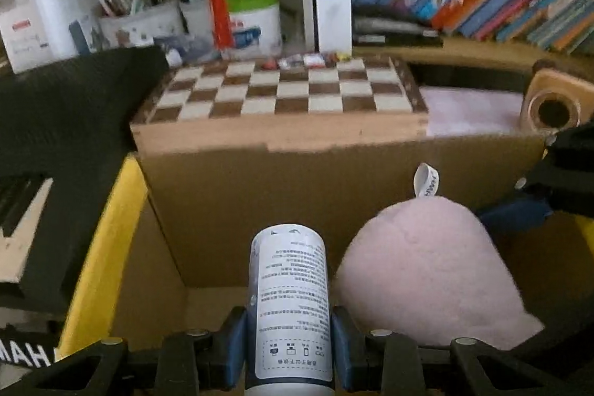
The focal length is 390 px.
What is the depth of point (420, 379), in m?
0.08
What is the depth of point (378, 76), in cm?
38.8
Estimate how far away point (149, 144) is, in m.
0.37
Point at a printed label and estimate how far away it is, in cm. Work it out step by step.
Pixel: (292, 295)
Edges: (256, 305), (328, 307)
Apparent span = √((328 − 256)² + (307 − 305)²) = 72 px
Actual span ≈ 2.6 cm
Depth = focal length × actual span / apparent span = 390 × 2.6 / 72 = 14.1 cm
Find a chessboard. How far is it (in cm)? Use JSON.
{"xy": [225, 103], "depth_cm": 36.6}
